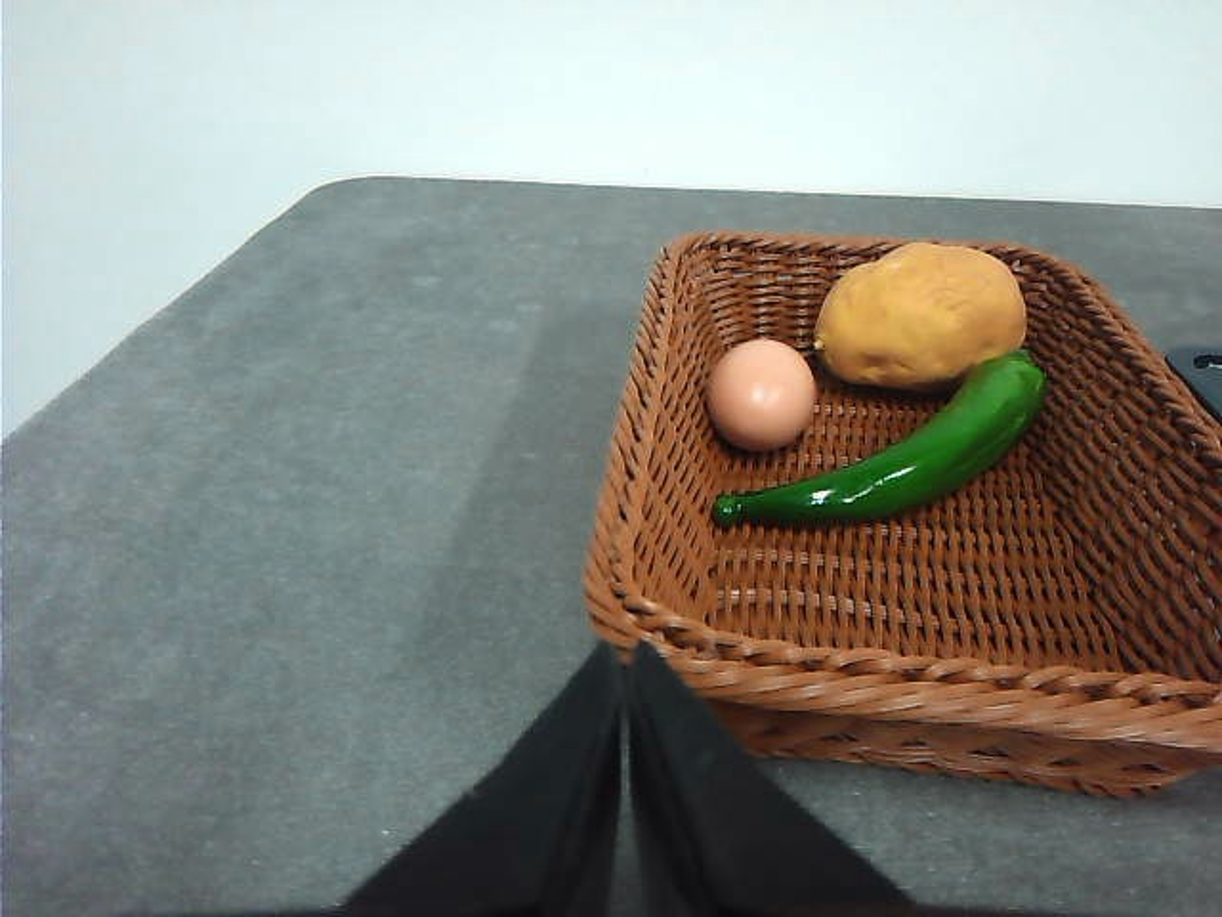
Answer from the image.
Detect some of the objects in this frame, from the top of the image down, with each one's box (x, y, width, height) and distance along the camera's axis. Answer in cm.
- brown wicker basket: [584, 233, 638, 562]; 28.7 cm
- brown egg: [706, 338, 109, 113]; 33.5 cm
- green chili pepper: [712, 350, 334, 177]; 33.8 cm

